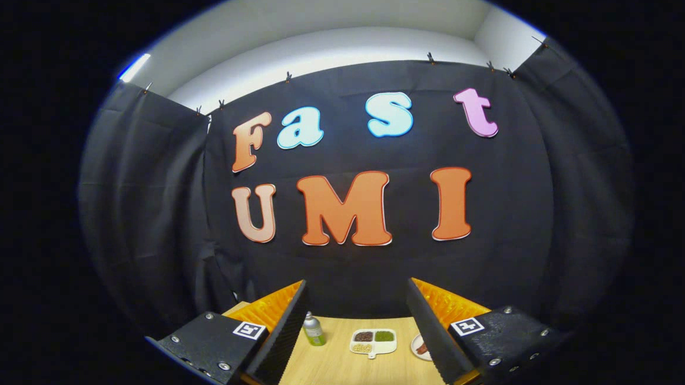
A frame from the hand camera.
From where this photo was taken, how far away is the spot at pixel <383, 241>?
67.4 centimeters
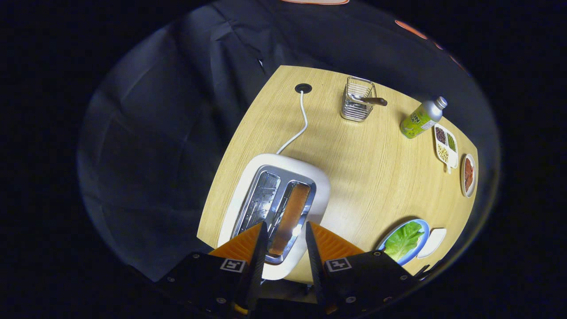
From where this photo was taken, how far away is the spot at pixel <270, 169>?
20.8 centimeters
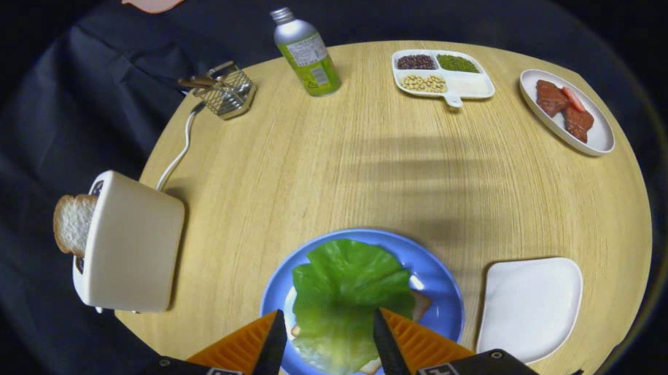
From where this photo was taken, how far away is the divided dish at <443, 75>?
31.8 centimeters
